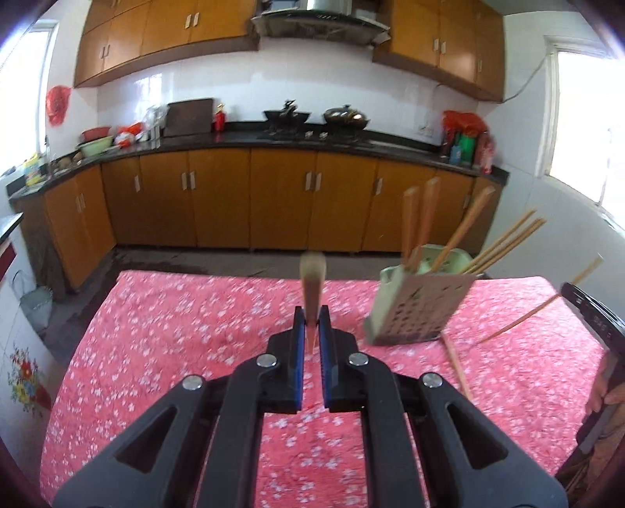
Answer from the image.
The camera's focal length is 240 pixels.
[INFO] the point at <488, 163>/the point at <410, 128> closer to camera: The point at <488, 163>.
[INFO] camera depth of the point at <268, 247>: 1.58 meters.
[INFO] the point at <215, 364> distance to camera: 0.27 meters.
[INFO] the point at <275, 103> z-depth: 1.54 meters.
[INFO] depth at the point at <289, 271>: 1.50 meters.
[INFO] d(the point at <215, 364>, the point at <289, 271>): 1.22 meters.
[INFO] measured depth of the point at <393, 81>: 1.47 meters.
